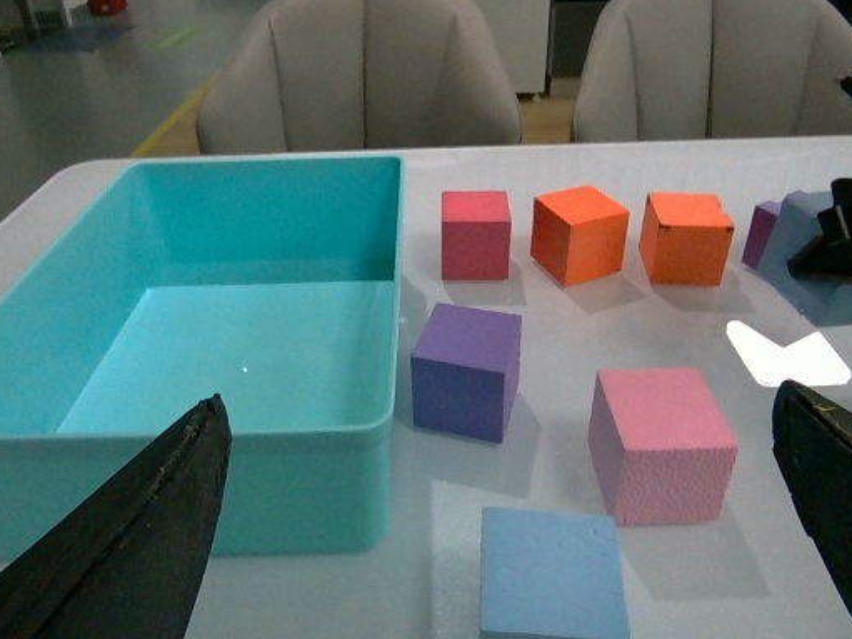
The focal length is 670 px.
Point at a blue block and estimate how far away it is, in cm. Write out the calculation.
Position in the image: (549, 564)
Edges: (482, 573), (621, 573)
Apparent size = 621 − 482 = 139 px
Physical size ≈ 5.8 cm
Depth = focal length × physical size ÷ apparent size = 670 × 5.8 ÷ 139 = 28.0 cm
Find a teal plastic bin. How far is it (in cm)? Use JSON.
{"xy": [234, 279], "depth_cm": 59.9}
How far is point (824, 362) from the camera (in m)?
0.484
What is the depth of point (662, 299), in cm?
56.1
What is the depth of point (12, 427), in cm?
39.1
